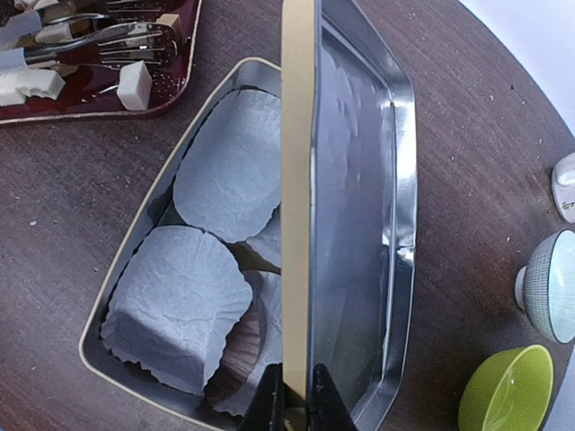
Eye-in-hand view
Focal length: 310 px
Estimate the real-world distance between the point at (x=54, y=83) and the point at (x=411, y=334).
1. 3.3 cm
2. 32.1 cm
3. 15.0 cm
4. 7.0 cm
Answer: 2.
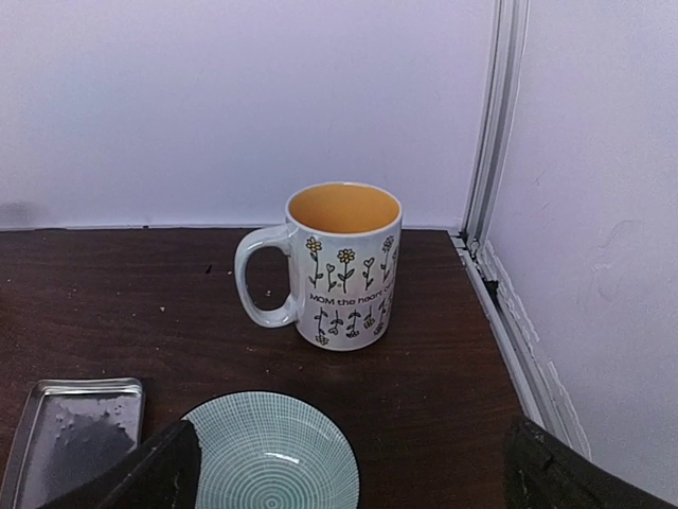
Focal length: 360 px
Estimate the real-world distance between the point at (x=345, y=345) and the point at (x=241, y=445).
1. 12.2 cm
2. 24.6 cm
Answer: 1.
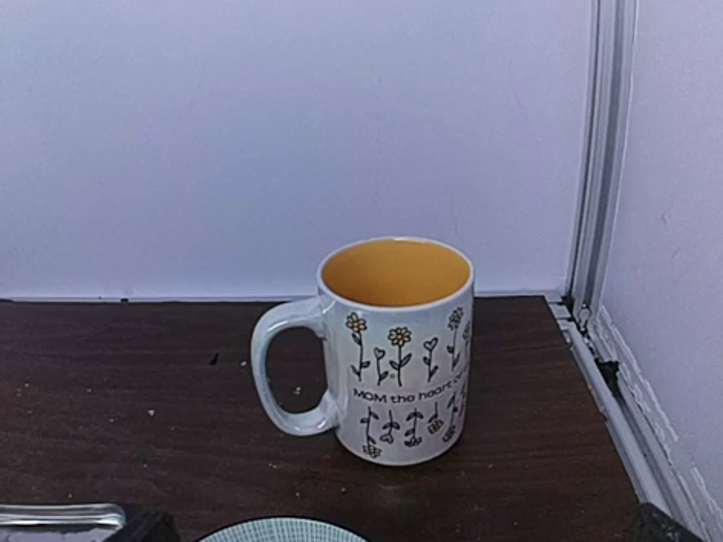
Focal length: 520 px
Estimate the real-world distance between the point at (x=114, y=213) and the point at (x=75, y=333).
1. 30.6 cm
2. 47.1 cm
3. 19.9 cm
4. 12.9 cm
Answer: 4.
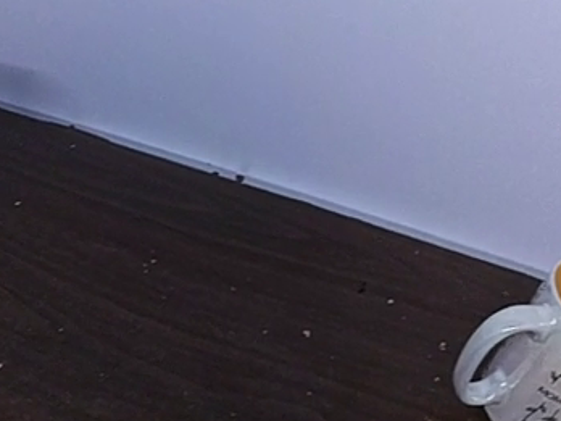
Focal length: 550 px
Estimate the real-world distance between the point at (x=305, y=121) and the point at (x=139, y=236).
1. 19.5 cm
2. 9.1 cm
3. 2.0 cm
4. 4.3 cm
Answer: 1.
